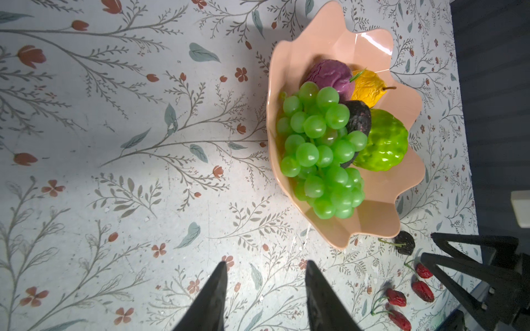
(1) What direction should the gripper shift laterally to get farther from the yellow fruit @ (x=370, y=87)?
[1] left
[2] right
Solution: [1] left
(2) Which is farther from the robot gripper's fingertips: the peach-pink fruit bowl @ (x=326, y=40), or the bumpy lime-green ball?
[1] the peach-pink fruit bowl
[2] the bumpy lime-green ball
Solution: [1] the peach-pink fruit bowl
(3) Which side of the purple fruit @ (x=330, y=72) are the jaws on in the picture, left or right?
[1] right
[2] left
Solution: [2] left
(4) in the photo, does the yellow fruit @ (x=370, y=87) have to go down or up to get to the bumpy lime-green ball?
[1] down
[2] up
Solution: [1] down
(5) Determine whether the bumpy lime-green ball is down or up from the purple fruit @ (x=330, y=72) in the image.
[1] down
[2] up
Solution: [1] down
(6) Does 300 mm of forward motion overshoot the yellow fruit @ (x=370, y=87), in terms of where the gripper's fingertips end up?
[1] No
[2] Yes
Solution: [2] Yes
